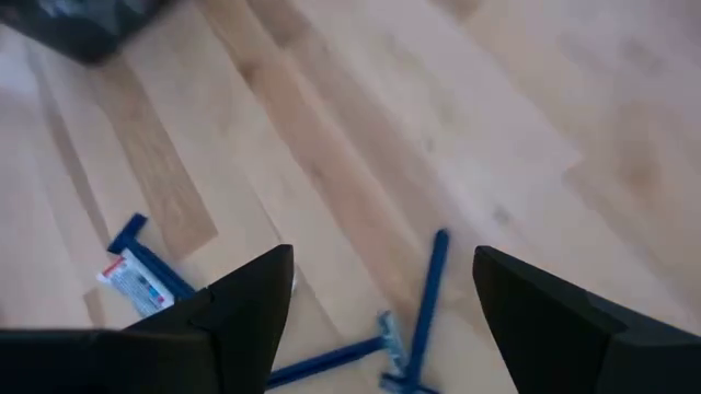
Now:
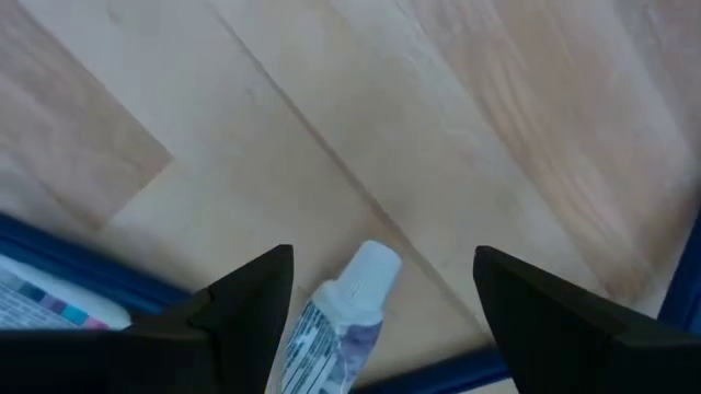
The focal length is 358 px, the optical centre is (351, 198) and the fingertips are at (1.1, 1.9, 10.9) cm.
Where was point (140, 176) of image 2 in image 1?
[202, 240]
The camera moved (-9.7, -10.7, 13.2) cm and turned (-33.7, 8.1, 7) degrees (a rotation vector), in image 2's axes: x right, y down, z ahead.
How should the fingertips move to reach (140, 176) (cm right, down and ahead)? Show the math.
In image 1: (202, 240)
Lens distortion: small
Without the rotation = (202, 240) rotated by (33.7, -8.1, -7) degrees = (111, 37)
Parallax in y = 37 − 176 = -139 px
Pixels from centre = 37 − 198 = -161 px
Depth = (focal length × move down − pixels from centre × move ahead) / parallax = (358 × (-10.7) − (-161) × 13.2) / (-139) = (-3830.6 − (-2125.2)) / (-139) = -1705.4 / (-139) = 12.3 cm
Right of the camera = (x − centre x) × depth / focal length = (140 − 351) × 12.3 / 358 = -7.2 cm
Down from the camera = (y − centre y) × depth / focal length = (176 − 198) × 12.3 / 358 = -0.8 cm
From the fingertips = (right, down, depth) − fingertips = (-7.2, -0.8, 12.3) − (1.1, 1.9, 10.9) = (-8.3, -2.7, 1.4) cm
Between the fingers? no
